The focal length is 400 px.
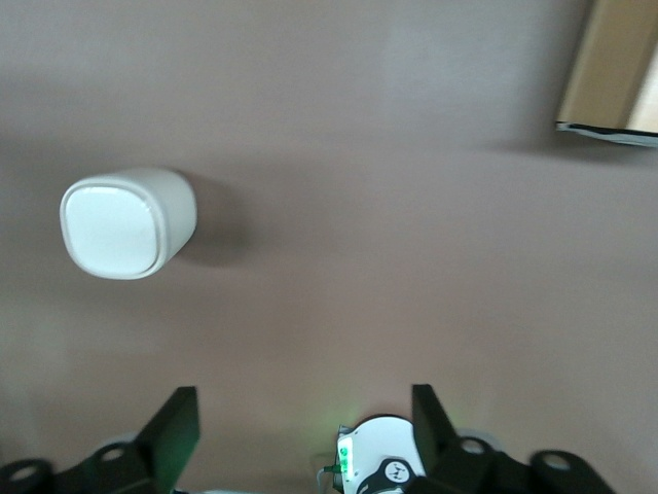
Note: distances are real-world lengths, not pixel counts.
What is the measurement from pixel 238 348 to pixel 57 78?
0.497 m

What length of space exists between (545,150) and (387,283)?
305mm

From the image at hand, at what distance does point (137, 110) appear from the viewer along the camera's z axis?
57.1 centimetres

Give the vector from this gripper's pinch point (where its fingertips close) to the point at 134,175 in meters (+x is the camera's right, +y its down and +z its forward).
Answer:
(-0.244, -0.145, 0.345)

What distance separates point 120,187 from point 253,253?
225 millimetres

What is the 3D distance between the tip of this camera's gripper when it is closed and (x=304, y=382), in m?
0.597

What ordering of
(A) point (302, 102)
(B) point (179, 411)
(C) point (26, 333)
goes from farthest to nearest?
(C) point (26, 333) > (A) point (302, 102) > (B) point (179, 411)

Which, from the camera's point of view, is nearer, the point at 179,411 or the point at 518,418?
the point at 179,411

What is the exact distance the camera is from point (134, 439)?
10.5 centimetres

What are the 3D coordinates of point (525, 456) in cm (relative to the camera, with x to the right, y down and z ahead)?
(37.0, 40.2, 75.5)

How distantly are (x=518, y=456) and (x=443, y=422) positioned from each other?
80.5 cm

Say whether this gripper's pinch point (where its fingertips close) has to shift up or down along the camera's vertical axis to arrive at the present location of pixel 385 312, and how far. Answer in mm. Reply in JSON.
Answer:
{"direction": "down", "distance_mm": 55}

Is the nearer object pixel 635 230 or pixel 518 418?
pixel 635 230

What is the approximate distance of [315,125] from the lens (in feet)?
1.863

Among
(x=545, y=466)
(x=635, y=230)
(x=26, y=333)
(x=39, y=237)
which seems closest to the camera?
(x=545, y=466)

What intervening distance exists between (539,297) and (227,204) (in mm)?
523

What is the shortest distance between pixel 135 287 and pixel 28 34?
1.288ft

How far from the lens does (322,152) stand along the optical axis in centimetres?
58.1

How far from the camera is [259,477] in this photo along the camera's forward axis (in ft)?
2.637

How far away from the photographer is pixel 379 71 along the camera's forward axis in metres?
0.540

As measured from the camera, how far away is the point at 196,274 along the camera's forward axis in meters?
0.656

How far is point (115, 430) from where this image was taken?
0.777m

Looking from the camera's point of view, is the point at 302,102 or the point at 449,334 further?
the point at 449,334

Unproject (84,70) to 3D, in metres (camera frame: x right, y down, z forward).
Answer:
(-0.352, -0.251, 0.555)

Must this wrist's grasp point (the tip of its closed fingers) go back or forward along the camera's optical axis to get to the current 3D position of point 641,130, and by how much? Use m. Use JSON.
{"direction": "forward", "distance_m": 0.248}

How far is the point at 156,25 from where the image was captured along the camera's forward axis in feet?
1.744

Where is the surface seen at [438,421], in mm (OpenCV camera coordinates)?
(30, 50, 113)
